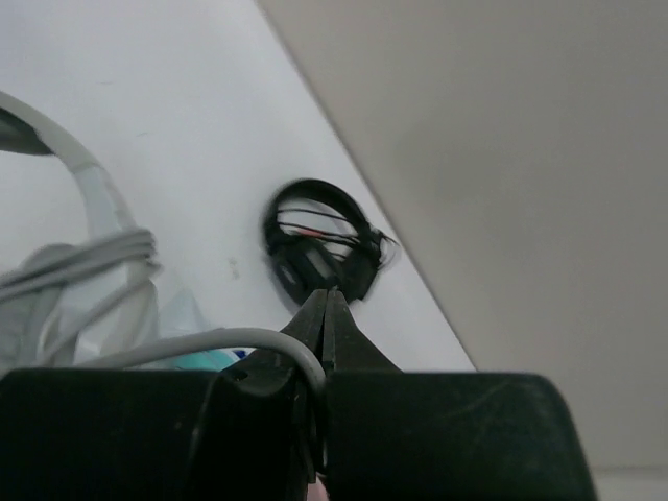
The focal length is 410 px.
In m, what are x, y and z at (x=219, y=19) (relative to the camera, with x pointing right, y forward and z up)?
(-0.179, 0.589, 0.331)

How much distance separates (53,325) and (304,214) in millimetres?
402

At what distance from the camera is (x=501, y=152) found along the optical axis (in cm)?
55.5

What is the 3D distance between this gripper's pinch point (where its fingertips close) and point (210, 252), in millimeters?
333

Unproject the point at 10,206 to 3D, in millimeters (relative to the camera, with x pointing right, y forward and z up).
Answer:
(-277, 338, 34)

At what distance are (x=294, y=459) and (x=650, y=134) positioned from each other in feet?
1.816

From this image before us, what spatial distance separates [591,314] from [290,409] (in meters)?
0.644

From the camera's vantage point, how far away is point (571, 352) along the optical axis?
0.619 meters

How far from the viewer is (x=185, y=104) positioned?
1.624 feet

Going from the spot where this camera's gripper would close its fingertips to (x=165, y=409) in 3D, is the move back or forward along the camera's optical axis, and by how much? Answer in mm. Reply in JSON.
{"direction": "back", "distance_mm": 117}

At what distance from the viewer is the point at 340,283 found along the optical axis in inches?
18.52

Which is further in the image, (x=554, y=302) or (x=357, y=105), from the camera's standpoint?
(x=357, y=105)

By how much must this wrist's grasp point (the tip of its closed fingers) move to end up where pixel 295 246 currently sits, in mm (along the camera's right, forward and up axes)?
(-48, 321, 20)

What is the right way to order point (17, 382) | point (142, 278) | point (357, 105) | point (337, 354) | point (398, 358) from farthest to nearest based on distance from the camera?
point (357, 105), point (398, 358), point (142, 278), point (337, 354), point (17, 382)

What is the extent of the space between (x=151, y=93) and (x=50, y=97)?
0.345 feet

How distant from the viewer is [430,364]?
0.646 metres

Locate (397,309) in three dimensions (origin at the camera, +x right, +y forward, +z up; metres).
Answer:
(0.084, 0.638, -0.096)

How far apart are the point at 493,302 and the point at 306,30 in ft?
1.713

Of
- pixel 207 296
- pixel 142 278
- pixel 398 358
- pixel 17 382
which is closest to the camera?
pixel 17 382

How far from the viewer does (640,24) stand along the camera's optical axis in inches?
16.72

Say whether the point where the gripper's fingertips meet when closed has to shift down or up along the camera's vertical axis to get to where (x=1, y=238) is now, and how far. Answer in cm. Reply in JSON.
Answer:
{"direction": "up", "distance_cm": 2.6}

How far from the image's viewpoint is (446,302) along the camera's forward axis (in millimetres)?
707

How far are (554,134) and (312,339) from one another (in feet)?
1.710

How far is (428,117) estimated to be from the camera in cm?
59.1

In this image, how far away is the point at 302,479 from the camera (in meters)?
0.074

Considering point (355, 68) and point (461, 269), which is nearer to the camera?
point (355, 68)
